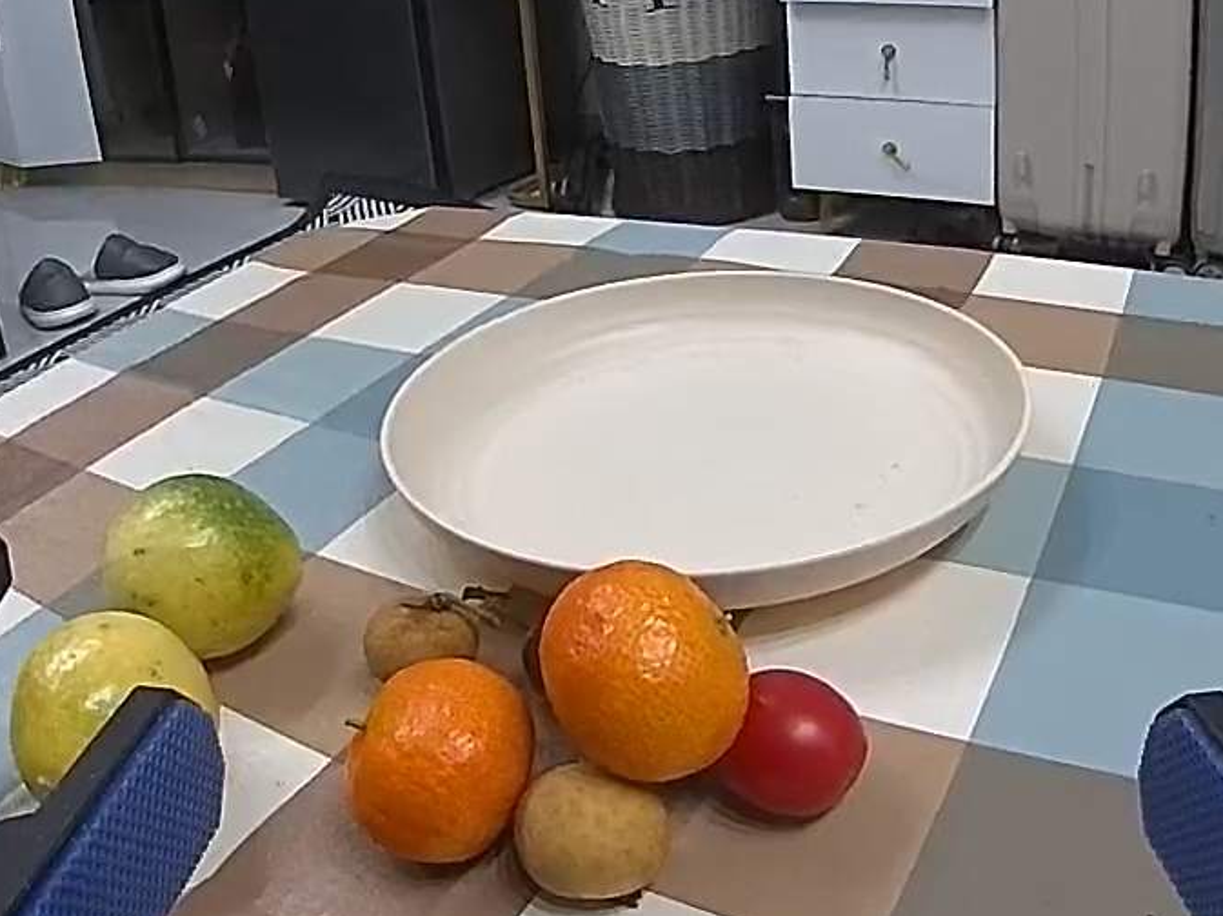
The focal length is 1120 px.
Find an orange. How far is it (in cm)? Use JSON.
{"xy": [644, 666], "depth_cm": 22.7}
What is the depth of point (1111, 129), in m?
1.80
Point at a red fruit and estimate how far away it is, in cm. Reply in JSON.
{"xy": [795, 756], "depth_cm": 24.5}
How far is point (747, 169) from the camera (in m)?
2.35
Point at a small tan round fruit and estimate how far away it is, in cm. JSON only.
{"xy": [593, 838], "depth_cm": 22.5}
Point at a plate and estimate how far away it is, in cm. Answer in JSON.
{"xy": [775, 437], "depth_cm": 42.7}
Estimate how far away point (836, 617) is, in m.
0.33
